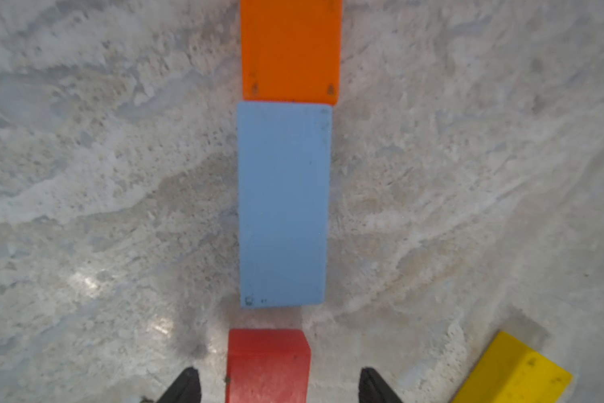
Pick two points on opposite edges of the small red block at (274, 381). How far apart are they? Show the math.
True size ≈ 2.9 cm
Opposite edges: (228, 379), (308, 383)
Size in the image = √((308 - 228)² + (383 - 379)²) = 80 px
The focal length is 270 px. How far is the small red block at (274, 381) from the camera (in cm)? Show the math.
Depth = focal length · true size / size in the image = 270 · 2.9 / 80 = 9.8 cm
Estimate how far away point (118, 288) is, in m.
0.097
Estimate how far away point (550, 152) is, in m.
0.111
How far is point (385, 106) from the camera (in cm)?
9.8
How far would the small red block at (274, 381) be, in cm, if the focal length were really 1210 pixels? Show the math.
Depth = focal length · true size / size in the image = 1210 · 2.9 / 80 = 43.9 cm
